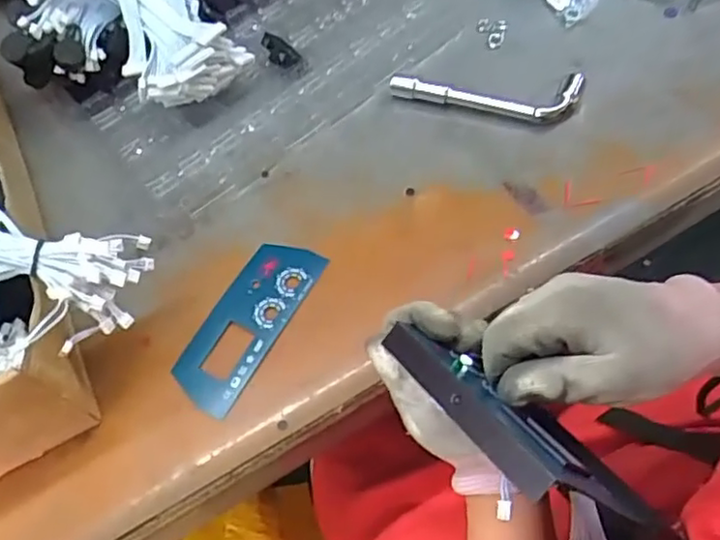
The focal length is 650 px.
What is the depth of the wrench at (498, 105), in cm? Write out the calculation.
Edges: (390, 91), (583, 89)
True size across the line of sight ≈ 16.5 cm
Apparent size = √((583 - 390)² + (91 - 89)²) = 193 px
Depth = focal length · true size / apparent size = 650 · 16.5 / 193 = 55.6 cm
